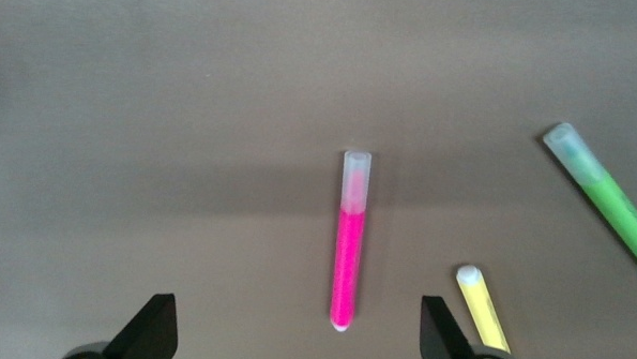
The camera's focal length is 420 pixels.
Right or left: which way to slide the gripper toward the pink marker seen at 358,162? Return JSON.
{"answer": "right"}
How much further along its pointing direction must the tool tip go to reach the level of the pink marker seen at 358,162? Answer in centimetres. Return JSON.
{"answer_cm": 8.1}
